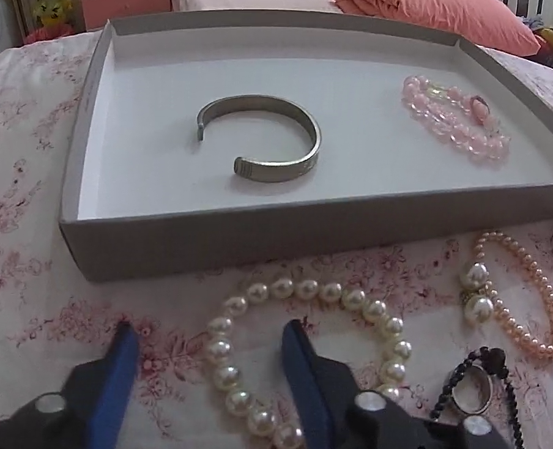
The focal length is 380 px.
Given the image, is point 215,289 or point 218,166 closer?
point 215,289

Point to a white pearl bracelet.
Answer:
[243, 392]

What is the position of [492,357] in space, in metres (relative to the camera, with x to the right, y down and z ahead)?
(0.088, 0.050, 0.125)

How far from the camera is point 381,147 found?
210 mm

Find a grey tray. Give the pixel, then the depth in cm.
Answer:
(335, 233), 14.2 cm

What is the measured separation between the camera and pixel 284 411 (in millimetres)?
112

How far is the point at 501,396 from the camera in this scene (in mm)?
121

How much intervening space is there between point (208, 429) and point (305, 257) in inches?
3.02

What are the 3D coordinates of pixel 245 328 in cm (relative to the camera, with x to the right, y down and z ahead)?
(-1.0, 3.7, 13.0)

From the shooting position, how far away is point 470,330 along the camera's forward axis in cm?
14.0

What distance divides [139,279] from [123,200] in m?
0.043

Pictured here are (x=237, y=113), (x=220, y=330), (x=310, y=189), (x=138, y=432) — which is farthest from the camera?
(x=237, y=113)

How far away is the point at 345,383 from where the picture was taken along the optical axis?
0.087 m

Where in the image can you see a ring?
(479,386)

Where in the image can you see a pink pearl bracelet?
[525,294]

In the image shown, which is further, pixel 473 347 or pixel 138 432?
pixel 473 347

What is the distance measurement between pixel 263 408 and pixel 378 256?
82 millimetres

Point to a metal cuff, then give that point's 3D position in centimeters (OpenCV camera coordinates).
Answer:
(262, 141), at (-0.7, -4.4, 19.6)

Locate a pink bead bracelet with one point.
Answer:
[454,126]

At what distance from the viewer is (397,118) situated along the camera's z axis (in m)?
0.234

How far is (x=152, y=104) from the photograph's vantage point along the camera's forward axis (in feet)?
0.694

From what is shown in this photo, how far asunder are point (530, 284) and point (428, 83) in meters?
0.173

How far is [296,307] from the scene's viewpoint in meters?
0.138
